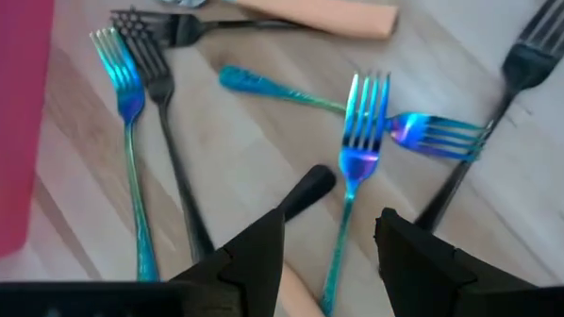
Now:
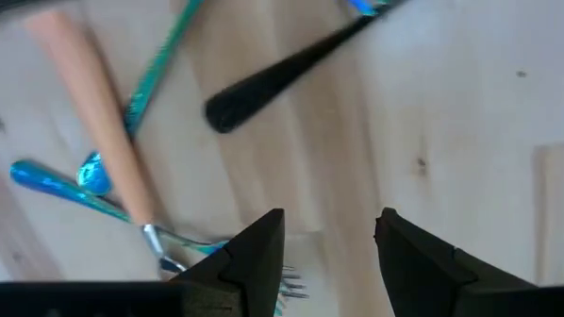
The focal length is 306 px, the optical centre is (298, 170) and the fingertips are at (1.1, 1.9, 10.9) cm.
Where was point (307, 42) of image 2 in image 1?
[430, 197]
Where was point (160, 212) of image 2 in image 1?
out of view
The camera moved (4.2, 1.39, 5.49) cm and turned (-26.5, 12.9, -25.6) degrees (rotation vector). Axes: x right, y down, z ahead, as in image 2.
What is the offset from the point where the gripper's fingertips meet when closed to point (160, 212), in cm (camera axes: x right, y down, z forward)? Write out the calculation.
Same point in image 1: out of view, so can't triangulate
Estimated depth ~ 18.0 cm
Right of the camera = (x - centre x) * depth / focal length = (160 - 298) * 18.0 / 306 = -8.1 cm
Down from the camera = (y - centre y) * depth / focal length = (212 - 170) * 18.0 / 306 = 2.5 cm
From the fingertips = (right, down, depth) - fingertips = (-8.1, 2.5, 18.0) - (1.1, 1.9, 10.9) = (-9.2, 0.6, 7.1) cm
Between the fingers? no
